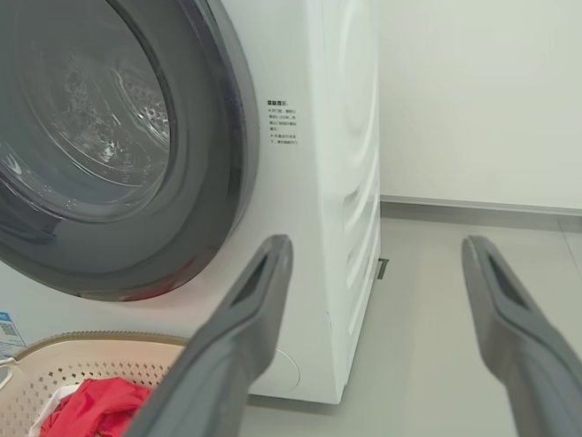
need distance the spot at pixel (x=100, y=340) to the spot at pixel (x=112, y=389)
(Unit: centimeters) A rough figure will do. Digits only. 7
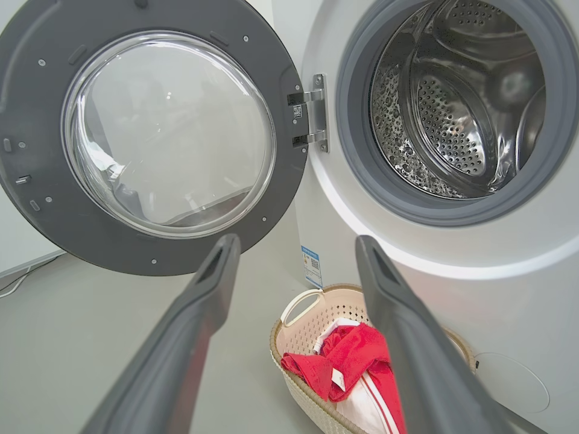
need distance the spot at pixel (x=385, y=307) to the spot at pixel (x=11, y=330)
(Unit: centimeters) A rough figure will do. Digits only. 111
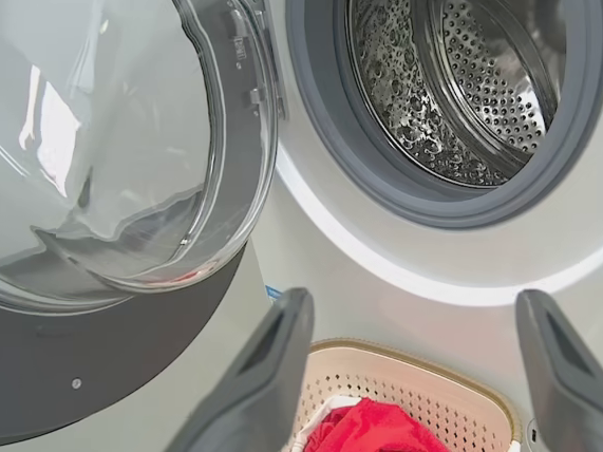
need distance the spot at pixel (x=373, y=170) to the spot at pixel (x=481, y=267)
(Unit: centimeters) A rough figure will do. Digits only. 15
